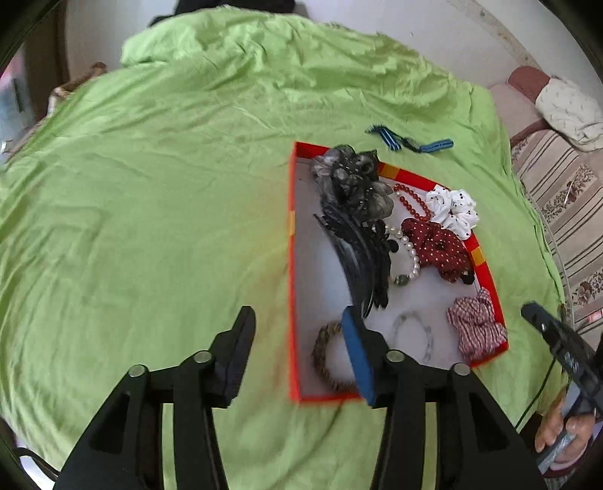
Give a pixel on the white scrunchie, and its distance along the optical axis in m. (452, 207), 0.272 m
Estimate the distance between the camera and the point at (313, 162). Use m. 0.252 m
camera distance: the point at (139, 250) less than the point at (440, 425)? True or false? False
